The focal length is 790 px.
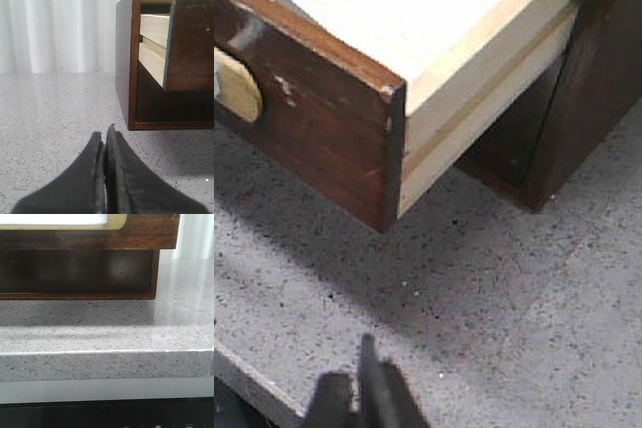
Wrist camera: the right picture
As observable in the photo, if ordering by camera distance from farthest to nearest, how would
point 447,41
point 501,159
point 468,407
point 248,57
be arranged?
1. point 501,159
2. point 468,407
3. point 447,41
4. point 248,57

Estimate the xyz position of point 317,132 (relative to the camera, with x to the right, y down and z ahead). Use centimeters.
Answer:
(-4.0, -2.9, 28.1)

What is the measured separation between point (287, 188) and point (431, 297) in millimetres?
106

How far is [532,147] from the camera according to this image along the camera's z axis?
418 millimetres

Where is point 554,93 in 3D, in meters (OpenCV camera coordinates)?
(0.060, -0.057, 0.386)

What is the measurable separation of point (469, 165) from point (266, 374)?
168 mm

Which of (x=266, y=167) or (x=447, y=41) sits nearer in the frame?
(x=447, y=41)

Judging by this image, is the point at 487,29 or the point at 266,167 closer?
the point at 487,29

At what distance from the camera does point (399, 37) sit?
0.349 meters

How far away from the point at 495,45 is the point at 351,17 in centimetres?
9.3

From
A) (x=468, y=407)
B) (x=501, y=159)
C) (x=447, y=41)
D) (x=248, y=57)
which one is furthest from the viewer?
(x=501, y=159)

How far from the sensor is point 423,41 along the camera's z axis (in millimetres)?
348

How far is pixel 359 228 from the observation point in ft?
1.428

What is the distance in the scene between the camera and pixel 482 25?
284 millimetres

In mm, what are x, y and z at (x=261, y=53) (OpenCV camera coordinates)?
(-58, -56, 270)

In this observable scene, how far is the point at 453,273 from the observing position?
0.424 metres

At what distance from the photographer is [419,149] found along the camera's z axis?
28.3 centimetres

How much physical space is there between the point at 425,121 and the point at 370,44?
0.289 feet

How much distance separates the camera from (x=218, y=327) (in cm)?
39.0

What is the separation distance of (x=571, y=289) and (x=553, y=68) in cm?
12.0

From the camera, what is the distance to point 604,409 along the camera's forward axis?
1.272 feet

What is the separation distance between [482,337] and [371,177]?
154mm

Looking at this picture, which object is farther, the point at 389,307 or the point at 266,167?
the point at 266,167
